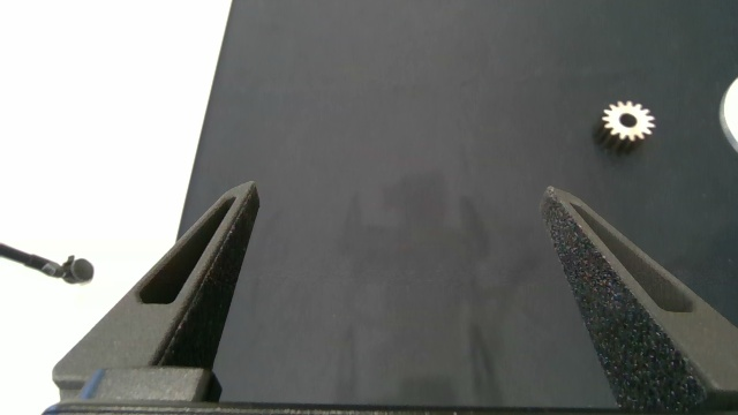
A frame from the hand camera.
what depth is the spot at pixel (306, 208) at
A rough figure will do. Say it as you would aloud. thirty-eight centimetres
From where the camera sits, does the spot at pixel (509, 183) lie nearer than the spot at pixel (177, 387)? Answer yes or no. no
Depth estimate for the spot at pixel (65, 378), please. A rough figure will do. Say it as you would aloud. six centimetres
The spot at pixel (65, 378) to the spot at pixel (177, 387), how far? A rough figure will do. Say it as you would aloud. two centimetres
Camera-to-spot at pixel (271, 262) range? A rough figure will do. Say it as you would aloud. thirty-six centimetres
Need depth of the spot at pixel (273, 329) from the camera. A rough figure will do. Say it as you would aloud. thirty-four centimetres
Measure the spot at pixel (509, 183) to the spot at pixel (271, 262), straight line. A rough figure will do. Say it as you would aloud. twenty-four centimetres
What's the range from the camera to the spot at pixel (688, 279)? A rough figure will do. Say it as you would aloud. thirty-one centimetres
